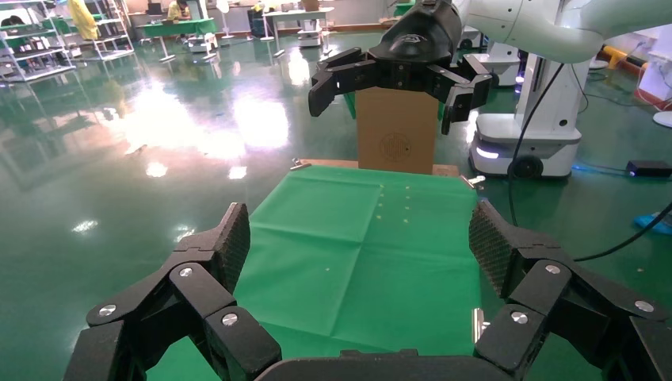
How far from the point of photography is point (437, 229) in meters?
0.80

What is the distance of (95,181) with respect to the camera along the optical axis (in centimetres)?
221.0

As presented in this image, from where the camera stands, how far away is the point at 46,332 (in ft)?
4.27

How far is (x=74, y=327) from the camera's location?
132.8cm

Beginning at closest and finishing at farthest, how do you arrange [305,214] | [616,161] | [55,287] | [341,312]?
[341,312]
[305,214]
[55,287]
[616,161]

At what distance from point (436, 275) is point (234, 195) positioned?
5.188ft

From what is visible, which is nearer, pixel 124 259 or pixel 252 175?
pixel 124 259

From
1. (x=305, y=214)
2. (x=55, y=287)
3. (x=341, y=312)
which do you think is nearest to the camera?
(x=341, y=312)

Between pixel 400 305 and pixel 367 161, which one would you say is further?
pixel 367 161

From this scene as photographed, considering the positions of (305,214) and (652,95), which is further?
(652,95)

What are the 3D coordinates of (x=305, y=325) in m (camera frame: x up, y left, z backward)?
(-0.234, 0.056, -0.615)

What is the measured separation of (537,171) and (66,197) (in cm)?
274.8

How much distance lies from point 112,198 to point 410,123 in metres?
1.78

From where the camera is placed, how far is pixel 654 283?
1306 millimetres

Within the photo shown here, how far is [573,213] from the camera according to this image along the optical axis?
167.2cm

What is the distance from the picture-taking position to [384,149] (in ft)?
5.23

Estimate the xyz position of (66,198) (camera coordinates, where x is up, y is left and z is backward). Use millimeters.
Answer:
(-25, 1612, -2040)

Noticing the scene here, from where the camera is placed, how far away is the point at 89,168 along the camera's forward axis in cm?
234.8

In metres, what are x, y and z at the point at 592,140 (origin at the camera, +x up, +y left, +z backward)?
(0.367, -1.742, -2.329)

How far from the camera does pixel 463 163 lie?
2226mm

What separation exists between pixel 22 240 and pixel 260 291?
69.61 inches

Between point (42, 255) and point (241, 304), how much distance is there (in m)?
1.57

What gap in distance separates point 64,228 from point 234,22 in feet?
16.46
